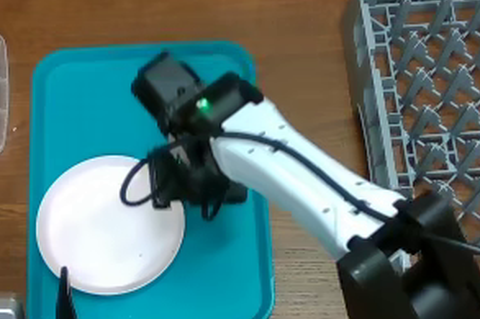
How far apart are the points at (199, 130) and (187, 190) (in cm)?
18.8
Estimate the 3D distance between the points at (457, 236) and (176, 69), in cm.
32.6
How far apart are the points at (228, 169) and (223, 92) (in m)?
0.07
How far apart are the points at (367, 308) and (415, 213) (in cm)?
7.6
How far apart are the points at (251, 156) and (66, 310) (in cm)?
23.7
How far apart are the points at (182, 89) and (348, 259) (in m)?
0.28
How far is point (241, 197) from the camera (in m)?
0.86
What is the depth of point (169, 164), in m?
0.83
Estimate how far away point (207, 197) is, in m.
0.83
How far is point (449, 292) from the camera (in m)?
0.56
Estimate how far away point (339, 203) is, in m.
0.56
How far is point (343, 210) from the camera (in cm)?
55.6
